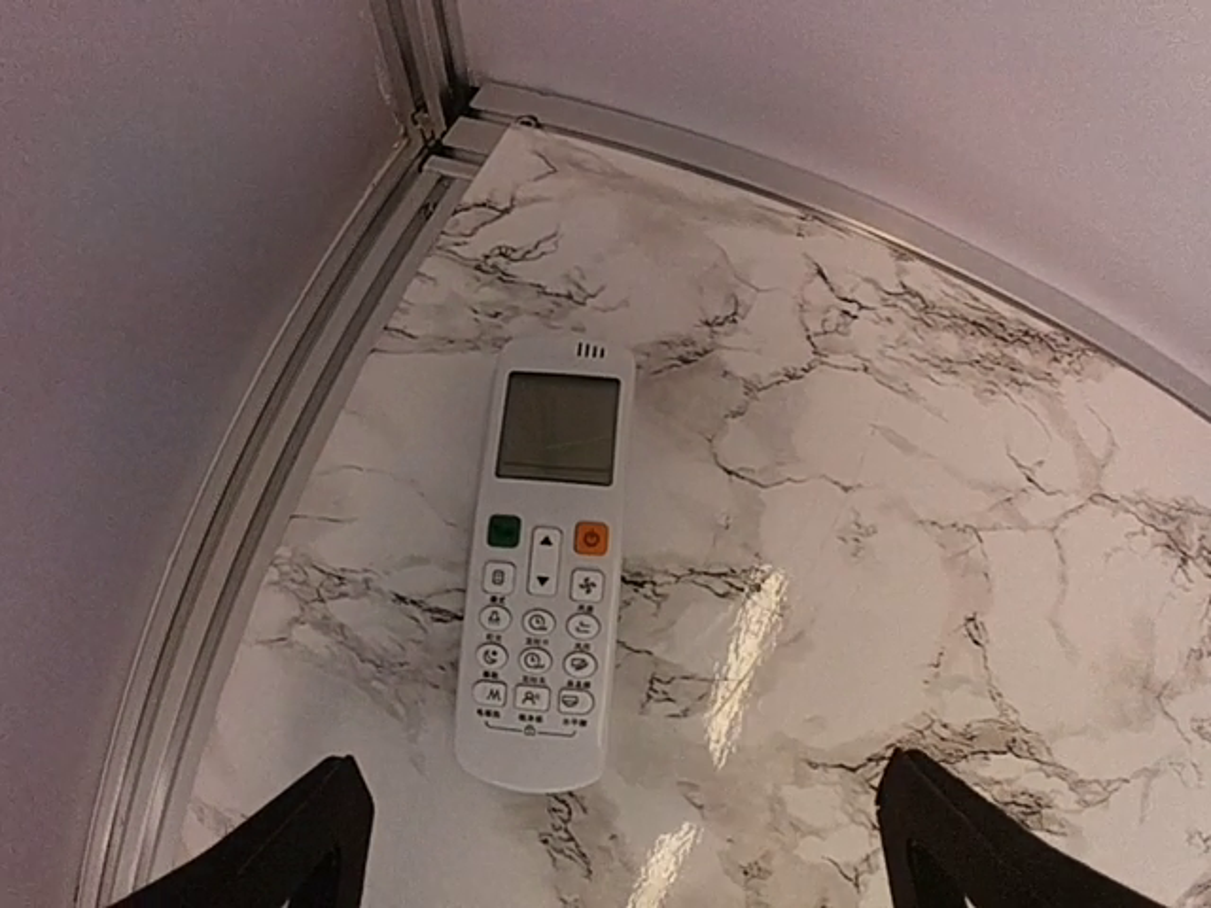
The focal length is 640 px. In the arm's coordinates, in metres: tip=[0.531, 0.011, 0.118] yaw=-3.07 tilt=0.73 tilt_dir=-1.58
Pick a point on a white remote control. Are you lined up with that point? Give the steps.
White remote control: at (544, 576)
Spot straight below the gripper: (605, 740)
Error right in the image ≈ -0.018 m
Error up in the image ≈ 0.049 m
Image right, in the arm's axes = (cos(yaw), sin(yaw)) = (cos(-3.07), sin(-3.07)) = (-0.997, -0.072)
Image up, in the arm's axes = (-sin(yaw), cos(yaw)) = (0.072, -0.997)
Move = error right × image right + error up × image up = -0.018 × (-0.997, -0.072) + 0.049 × (0.072, -0.997) = (0.021, -0.048) m
New position = tip + move = (0.531, 0.011) + (0.021, -0.048) = (0.552, -0.037) m
Length of the move = √(0.021² + (-0.048)²) = 0.052 m
Lined up (within 0.02 m)? 0.052 ≥ 0.02, so no
